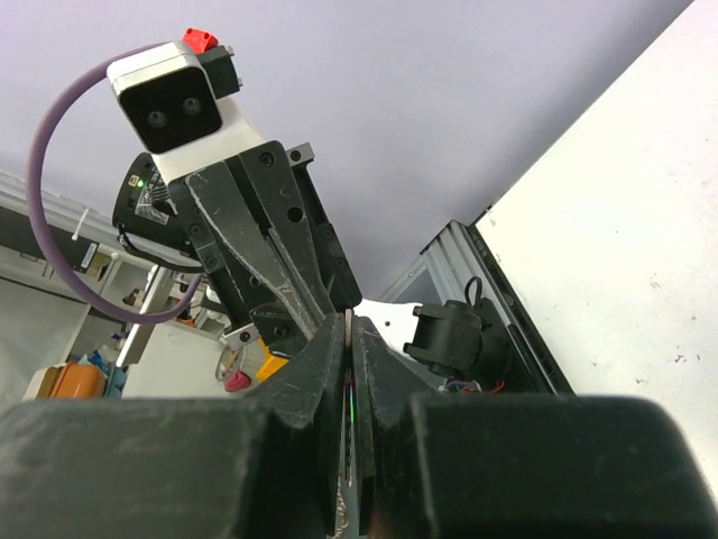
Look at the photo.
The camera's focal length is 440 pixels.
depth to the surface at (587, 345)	507 mm.
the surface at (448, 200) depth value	776 mm.
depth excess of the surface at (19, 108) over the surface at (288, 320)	342 mm.
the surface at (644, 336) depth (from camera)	460 mm.
